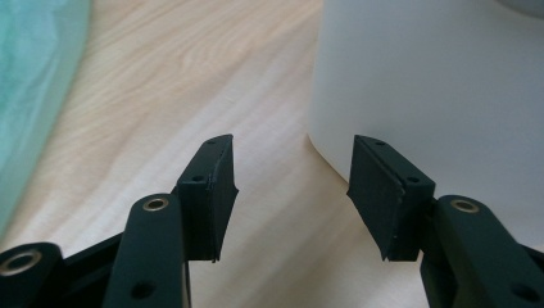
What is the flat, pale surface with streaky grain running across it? It is a wood-grain surface, like a tabletop or floor.
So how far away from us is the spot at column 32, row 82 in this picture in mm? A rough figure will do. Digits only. 157
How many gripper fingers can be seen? Two
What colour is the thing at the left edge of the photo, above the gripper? Light teal green
